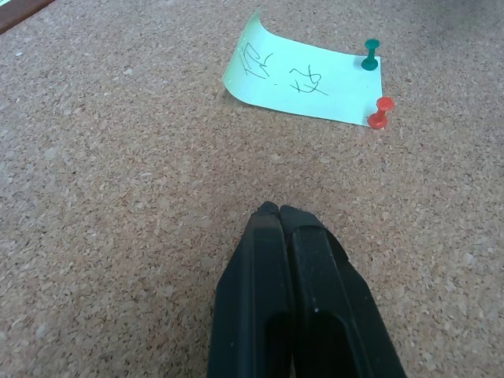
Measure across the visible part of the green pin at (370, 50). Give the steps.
True span ≈ 1.4 cm
Endpoints: (369, 70), (371, 39)
Span in the image = √((371 − 369)² + (70 − 39)²) = 31 px
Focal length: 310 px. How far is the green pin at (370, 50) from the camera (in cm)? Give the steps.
Depth = focal length × true span / span in the image = 310 × 1.4 / 31 = 14.0 cm
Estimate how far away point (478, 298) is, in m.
0.095
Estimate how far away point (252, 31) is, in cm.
16.5
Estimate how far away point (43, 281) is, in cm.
9.5
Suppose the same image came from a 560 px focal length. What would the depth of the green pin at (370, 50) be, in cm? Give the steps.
Depth = focal length × true span / span in the image = 560 × 1.4 / 31 = 25.3 cm
